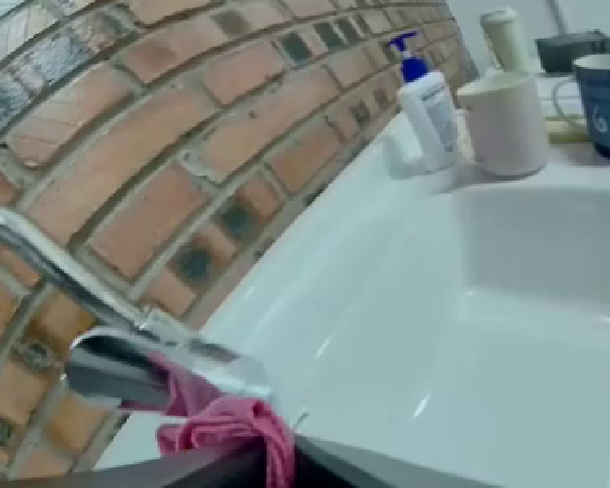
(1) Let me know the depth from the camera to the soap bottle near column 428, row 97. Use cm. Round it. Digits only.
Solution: 28
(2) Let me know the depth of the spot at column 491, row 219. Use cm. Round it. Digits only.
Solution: 25
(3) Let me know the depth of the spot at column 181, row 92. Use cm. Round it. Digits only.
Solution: 22
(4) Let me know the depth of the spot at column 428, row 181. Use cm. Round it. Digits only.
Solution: 32
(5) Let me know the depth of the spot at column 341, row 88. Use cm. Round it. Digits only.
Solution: 36
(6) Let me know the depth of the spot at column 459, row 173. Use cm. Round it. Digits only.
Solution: 30
